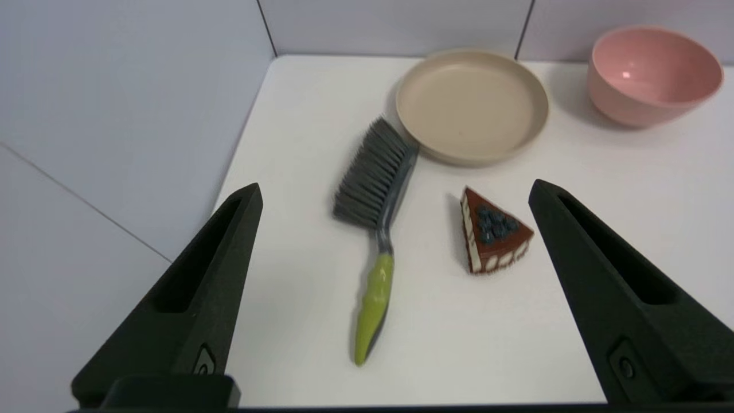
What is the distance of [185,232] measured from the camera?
44.7cm

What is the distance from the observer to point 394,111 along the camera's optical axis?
1.811ft

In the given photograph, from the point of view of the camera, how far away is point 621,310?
0.079 m

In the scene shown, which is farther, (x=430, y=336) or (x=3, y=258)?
(x=430, y=336)

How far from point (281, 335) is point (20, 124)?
28.1cm

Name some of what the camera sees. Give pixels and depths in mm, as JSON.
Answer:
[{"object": "brush", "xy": [375, 223], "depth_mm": 435}]

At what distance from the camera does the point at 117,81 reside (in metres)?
0.328

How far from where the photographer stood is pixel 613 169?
0.473m

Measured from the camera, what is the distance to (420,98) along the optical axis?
54.9 centimetres

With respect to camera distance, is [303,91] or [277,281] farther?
[303,91]

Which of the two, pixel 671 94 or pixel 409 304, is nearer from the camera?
pixel 409 304

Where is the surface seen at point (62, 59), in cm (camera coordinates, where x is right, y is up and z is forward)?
(-23.5, 11.5, 27.8)

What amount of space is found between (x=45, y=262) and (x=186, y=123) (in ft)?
0.678

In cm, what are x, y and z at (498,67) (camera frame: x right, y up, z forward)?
(19.1, 21.9, 55.9)

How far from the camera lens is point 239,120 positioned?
0.546m

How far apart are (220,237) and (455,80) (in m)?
0.534

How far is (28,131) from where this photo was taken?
0.260 m

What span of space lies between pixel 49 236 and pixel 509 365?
0.416 metres
